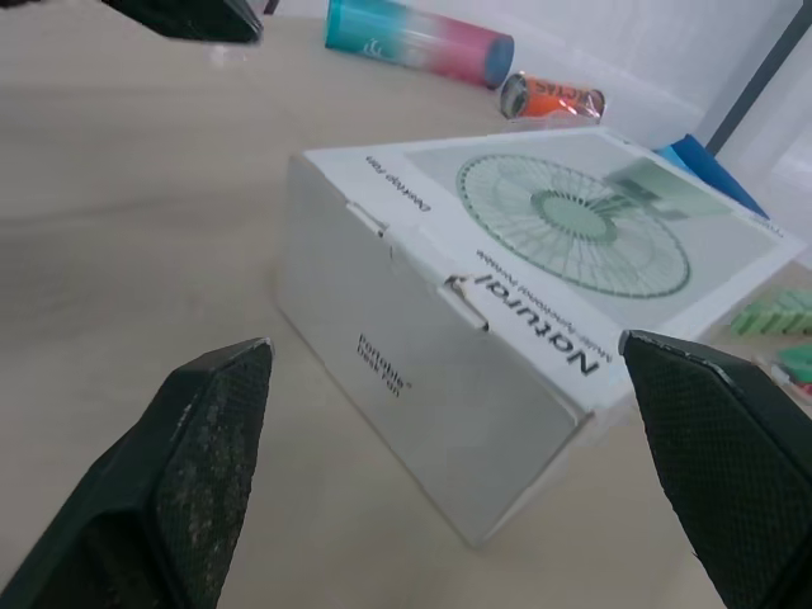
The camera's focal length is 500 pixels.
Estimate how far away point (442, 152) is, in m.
0.24
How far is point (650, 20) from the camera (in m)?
0.63
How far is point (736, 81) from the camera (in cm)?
57.5
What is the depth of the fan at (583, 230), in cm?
21.8
